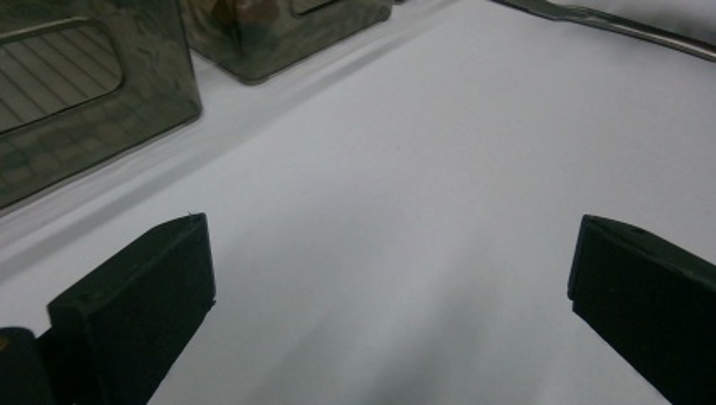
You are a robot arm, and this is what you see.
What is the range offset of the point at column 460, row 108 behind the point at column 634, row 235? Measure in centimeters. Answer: About 15.9 centimetres.
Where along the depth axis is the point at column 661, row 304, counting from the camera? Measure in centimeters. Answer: 6.6 centimetres, roughly.
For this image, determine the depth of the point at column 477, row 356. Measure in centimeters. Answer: Close to 13.4 centimetres.
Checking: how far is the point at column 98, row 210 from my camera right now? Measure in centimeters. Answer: 15.9 centimetres or so.
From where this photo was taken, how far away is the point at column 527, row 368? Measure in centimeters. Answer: Close to 13.3 centimetres.
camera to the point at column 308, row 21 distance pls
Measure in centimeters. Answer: It's about 22.4 centimetres away.
